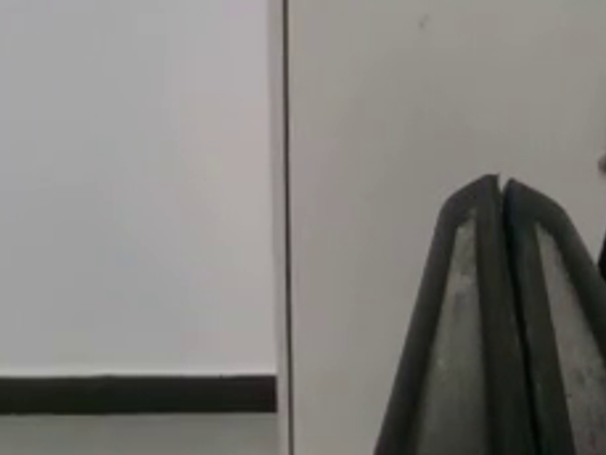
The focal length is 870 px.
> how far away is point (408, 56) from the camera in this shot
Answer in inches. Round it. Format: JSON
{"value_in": 22}
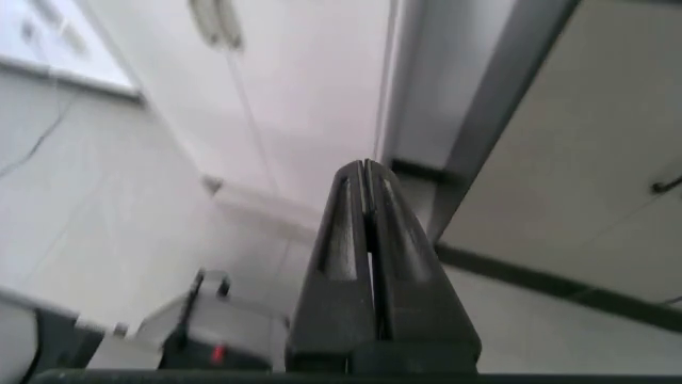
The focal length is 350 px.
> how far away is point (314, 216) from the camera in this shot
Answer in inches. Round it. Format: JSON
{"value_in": 45}
